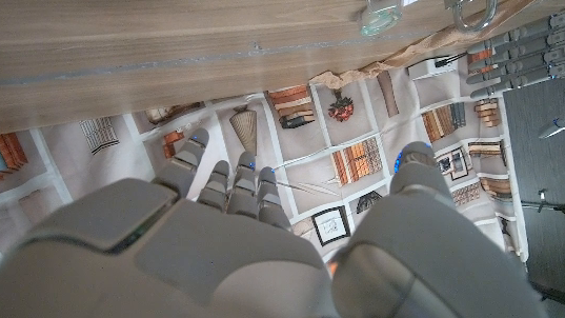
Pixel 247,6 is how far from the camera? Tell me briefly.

Pixel 247,6 is at a depth of 10.0 inches.

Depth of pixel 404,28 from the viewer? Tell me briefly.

The z-distance from the camera to pixel 404,28 is 18.1 inches.

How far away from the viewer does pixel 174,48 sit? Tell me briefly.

Looking through the camera, pixel 174,48 is about 11.8 inches away.

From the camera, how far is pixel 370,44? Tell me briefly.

Along the camera's viewing axis, pixel 370,44 is 19.8 inches out.

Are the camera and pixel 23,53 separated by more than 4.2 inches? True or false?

true

